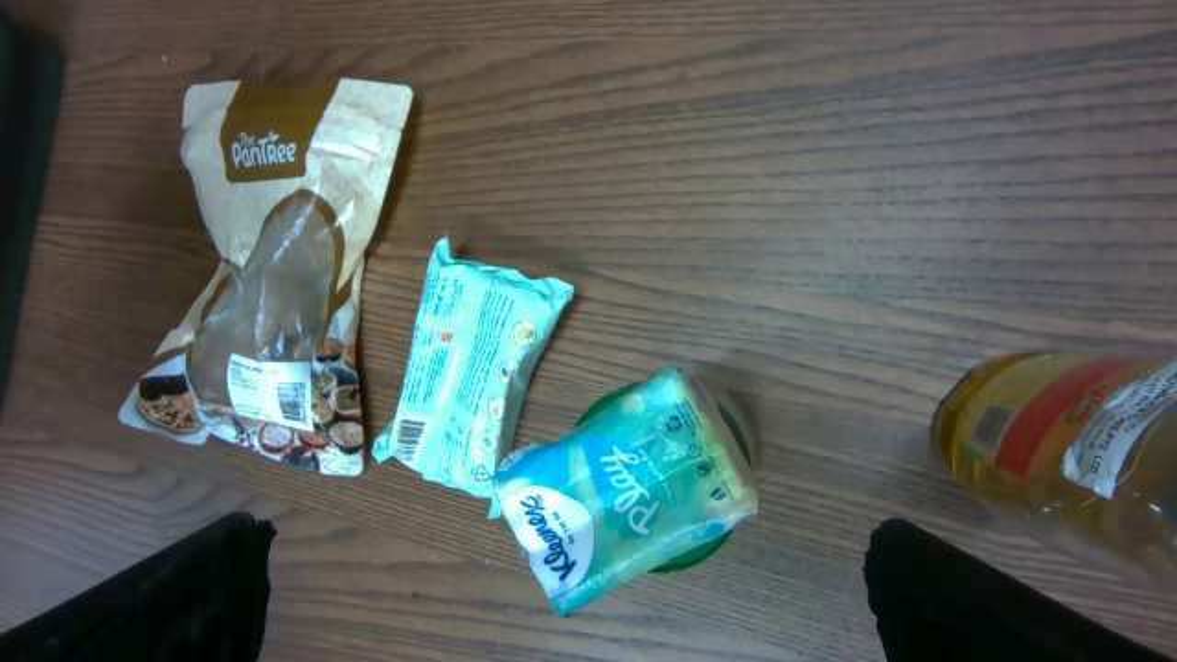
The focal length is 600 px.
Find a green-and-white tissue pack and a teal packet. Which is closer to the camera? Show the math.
Green-and-white tissue pack: pixel (635, 486), depth ≈ 18.2 cm
Teal packet: pixel (469, 359), depth ≈ 29.8 cm
Comparison: 18.2 < 29.8
Closer to the camera: green-and-white tissue pack
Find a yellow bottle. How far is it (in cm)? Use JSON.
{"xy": [1076, 442], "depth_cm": 14.0}
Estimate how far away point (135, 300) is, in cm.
41.2
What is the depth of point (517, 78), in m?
0.327
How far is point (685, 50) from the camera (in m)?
0.298
